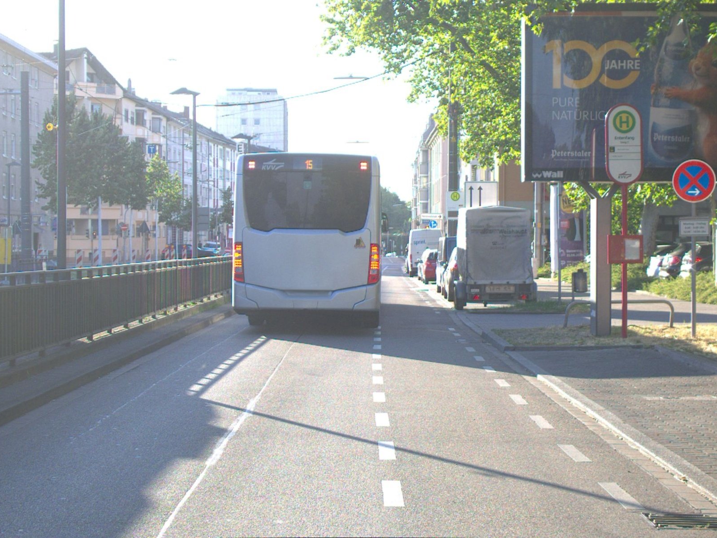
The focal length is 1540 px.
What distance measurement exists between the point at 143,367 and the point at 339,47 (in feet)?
127

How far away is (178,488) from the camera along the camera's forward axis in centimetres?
978

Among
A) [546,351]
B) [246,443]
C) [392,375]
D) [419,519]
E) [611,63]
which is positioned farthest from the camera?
[611,63]

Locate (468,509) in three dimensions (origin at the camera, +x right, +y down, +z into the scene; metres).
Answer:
(0.65, 1.40, 8.99)

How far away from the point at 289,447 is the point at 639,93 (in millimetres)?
14566

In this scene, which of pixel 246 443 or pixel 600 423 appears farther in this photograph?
pixel 600 423

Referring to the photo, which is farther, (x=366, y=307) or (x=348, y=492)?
(x=366, y=307)

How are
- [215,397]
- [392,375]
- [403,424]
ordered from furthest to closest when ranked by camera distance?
[392,375]
[215,397]
[403,424]

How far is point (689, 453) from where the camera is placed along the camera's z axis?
11369mm

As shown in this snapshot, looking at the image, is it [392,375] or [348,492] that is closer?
[348,492]

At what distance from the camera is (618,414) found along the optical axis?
46.1ft

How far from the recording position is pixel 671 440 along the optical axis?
12.2m

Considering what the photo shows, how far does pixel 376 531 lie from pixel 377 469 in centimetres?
233

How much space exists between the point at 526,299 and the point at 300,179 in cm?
1306

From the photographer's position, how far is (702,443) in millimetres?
11860

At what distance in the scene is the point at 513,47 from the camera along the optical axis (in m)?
56.7

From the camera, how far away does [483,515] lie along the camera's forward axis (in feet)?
29.1

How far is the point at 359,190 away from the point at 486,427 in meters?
12.6

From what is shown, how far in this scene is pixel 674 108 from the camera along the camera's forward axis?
971 inches

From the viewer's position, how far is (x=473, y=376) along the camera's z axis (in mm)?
18487

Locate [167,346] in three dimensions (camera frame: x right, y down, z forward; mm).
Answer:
(-2676, 1083, 21459)

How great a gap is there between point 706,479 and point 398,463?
2.14 metres

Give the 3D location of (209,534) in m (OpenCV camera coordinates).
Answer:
(-0.78, 1.39, 8.10)
